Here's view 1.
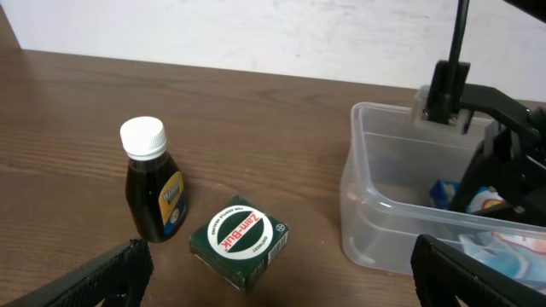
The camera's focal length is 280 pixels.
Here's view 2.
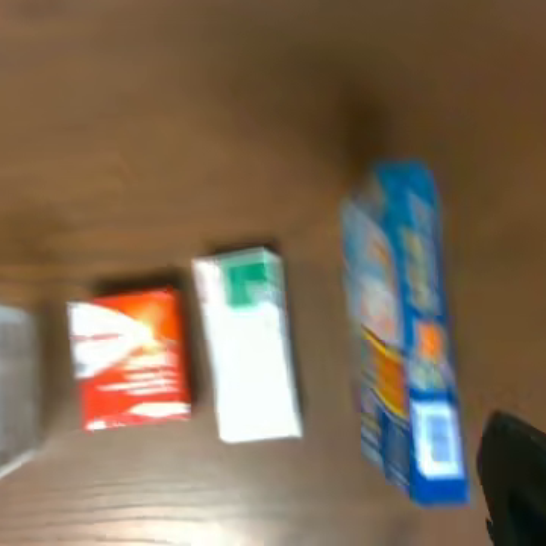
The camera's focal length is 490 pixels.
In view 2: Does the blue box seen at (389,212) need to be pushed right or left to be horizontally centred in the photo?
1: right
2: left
2
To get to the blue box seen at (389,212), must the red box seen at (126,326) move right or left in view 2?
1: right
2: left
1
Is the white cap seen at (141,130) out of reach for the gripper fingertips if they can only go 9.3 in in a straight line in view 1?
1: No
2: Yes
1
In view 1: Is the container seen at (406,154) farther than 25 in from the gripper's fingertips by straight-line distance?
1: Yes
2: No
2
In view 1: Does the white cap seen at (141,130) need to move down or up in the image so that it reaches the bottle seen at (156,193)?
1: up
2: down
2
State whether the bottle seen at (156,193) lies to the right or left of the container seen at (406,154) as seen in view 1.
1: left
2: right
1
